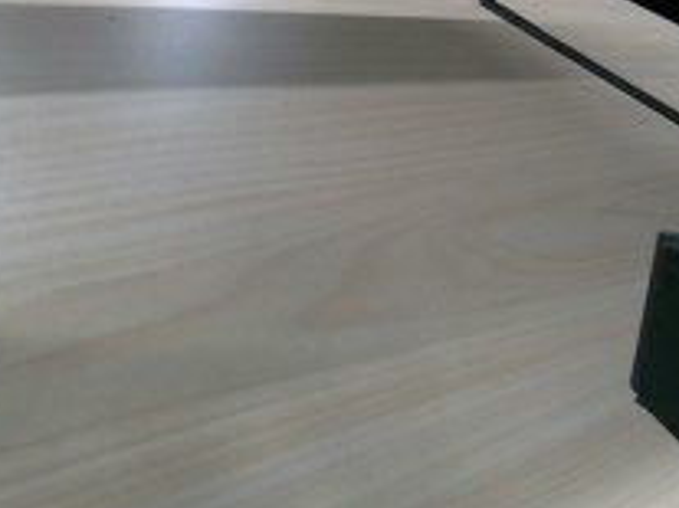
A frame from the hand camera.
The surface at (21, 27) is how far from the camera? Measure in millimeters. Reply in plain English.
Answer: In this image, the depth of the surface at (21, 27) is roughly 232mm.
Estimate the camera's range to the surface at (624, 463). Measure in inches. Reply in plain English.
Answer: The surface at (624, 463) is at a depth of 6.2in.
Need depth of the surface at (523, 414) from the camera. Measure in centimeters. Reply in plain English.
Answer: The surface at (523, 414) is at a depth of 16.0cm.
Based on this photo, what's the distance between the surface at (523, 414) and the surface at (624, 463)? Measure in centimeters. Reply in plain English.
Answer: The surface at (523, 414) and the surface at (624, 463) are 2.2cm apart.
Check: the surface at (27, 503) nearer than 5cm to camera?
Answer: nope
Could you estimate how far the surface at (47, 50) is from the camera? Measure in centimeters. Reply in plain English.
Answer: The surface at (47, 50) lies at roughly 22.5cm from the camera.
